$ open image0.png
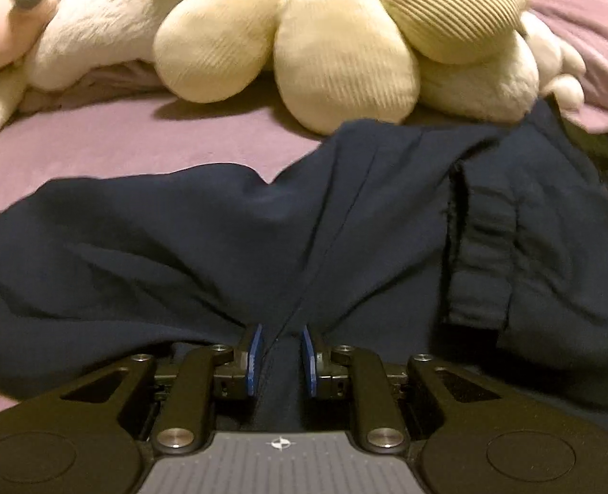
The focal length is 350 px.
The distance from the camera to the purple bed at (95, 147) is thirty-seven centimetres.
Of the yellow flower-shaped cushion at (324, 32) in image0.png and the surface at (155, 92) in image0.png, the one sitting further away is the surface at (155, 92) in image0.png.
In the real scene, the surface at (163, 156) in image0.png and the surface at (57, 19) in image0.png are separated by forty-nine centimetres, point to point.
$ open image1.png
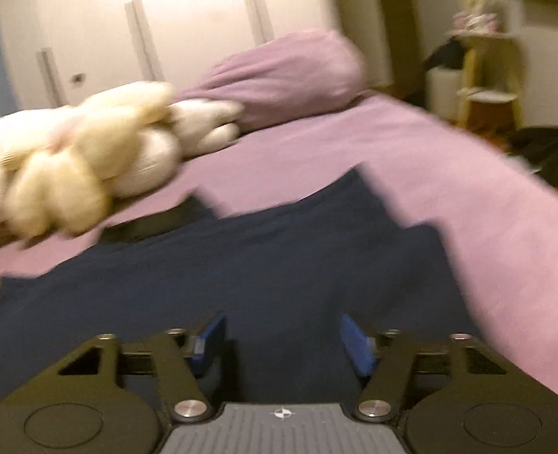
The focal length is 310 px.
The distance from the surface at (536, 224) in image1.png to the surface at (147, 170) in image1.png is sixty-six centimetres.
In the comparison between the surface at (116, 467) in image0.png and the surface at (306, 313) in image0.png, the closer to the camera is the surface at (116, 467) in image0.png.
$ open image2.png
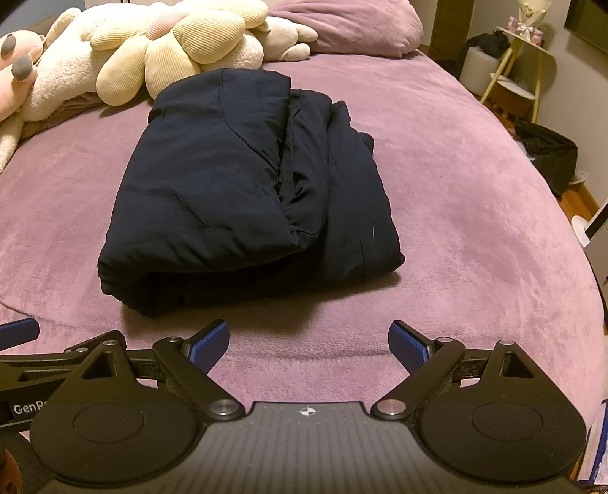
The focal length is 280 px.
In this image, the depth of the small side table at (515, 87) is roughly one hundred thirty-six centimetres.
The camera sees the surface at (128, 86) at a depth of fifty-three centimetres.
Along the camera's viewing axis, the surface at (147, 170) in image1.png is sixty centimetres out.
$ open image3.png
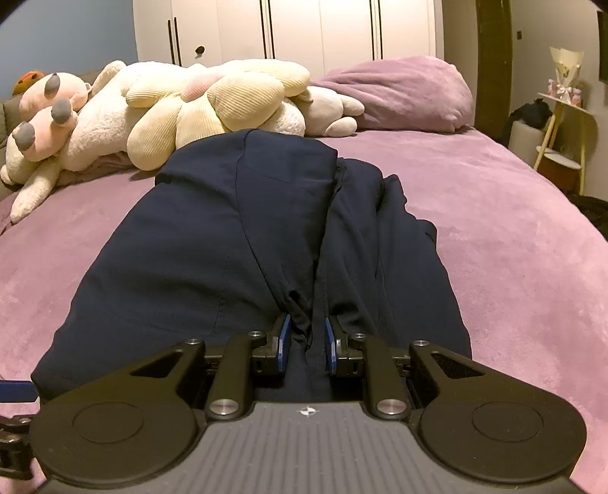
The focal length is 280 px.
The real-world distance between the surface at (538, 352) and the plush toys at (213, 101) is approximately seventy-two centimetres.
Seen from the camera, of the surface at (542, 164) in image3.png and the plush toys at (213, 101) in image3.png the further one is the surface at (542, 164) in image3.png.
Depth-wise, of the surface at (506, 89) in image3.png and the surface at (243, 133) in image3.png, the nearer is the surface at (243, 133) in image3.png.
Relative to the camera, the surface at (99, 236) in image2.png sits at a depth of thirty-one centimetres.
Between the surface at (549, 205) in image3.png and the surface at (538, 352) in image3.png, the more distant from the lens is the surface at (549, 205) in image3.png.
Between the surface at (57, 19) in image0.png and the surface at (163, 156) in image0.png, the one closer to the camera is the surface at (163, 156) in image0.png.
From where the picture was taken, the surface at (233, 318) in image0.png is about fourteen centimetres away.
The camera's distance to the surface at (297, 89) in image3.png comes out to sixty-one centimetres.
